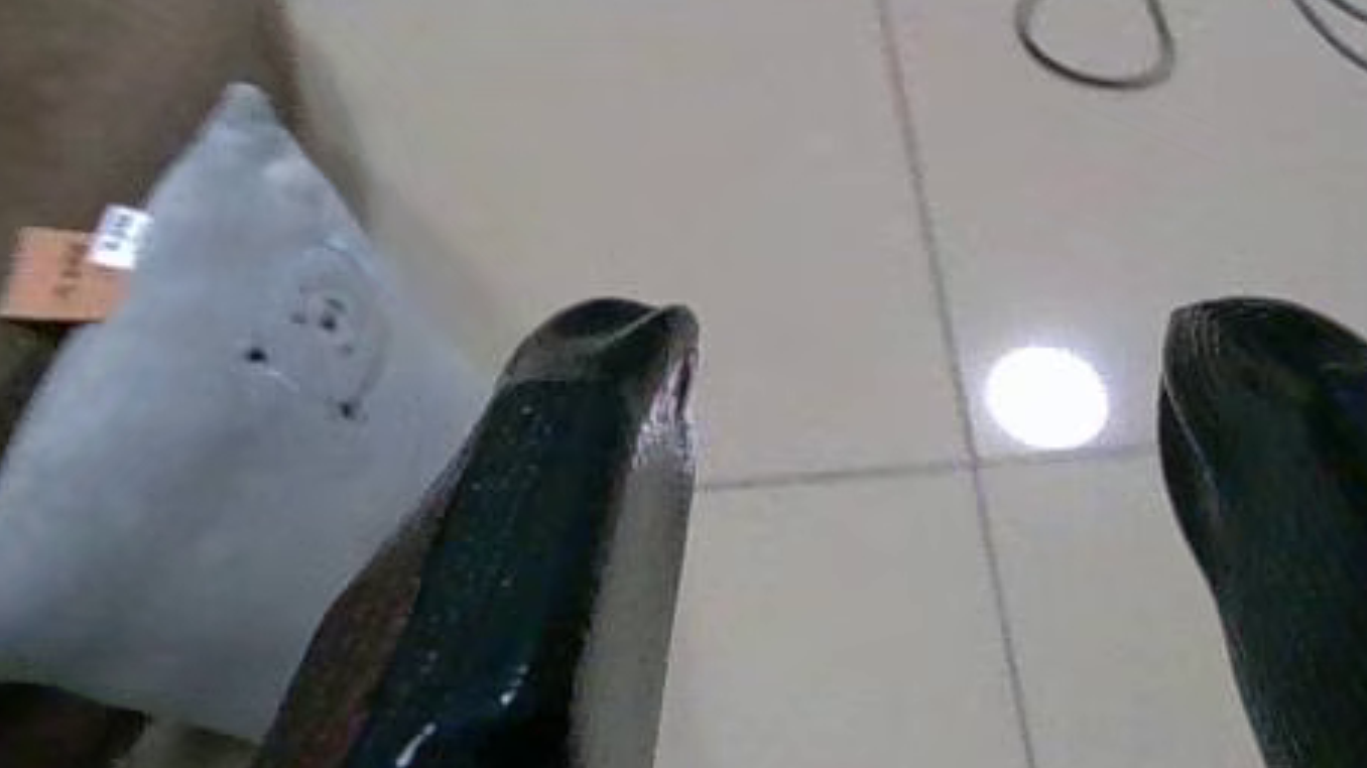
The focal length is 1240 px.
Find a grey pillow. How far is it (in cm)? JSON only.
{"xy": [213, 449], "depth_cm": 52.7}
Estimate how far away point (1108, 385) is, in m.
0.929
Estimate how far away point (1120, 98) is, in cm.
108.4
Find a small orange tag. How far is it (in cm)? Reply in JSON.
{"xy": [65, 270], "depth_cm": 54.4}
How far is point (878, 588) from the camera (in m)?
0.842
